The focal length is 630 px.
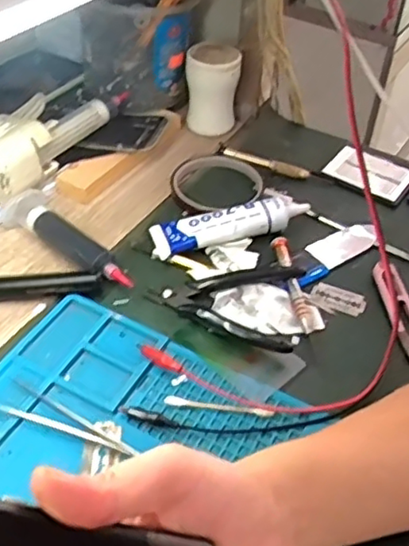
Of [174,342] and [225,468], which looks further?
[174,342]

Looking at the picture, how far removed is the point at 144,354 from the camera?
44.3cm

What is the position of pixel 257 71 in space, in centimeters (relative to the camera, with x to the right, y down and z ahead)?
(5.5, -20.7, 63.5)

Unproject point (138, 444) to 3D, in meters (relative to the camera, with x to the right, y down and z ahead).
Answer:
(-0.041, 0.106, 0.402)

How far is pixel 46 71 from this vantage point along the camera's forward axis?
0.728 metres

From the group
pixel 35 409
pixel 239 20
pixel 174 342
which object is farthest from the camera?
pixel 239 20

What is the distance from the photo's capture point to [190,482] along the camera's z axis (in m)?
0.277

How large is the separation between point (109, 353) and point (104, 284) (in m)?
0.066

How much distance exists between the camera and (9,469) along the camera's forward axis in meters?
0.394

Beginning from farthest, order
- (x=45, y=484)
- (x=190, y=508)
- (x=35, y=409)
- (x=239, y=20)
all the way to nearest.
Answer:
(x=239, y=20)
(x=35, y=409)
(x=190, y=508)
(x=45, y=484)

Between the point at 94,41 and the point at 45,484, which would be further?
the point at 94,41

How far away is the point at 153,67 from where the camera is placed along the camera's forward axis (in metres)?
0.613

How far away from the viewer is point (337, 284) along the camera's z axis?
50.7 centimetres

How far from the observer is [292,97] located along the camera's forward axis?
0.640 meters

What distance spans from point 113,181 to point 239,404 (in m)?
0.259

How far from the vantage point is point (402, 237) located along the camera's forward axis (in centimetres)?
55.2

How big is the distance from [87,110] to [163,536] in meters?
0.410

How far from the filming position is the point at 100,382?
1.413 feet

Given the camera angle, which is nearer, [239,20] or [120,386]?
[120,386]

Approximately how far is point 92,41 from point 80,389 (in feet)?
1.162

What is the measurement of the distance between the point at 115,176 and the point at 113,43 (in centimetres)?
13.6

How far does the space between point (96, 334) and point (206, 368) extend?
0.083m

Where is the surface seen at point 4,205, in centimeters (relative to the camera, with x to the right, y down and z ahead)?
(-17.1, -5.8, 54.0)
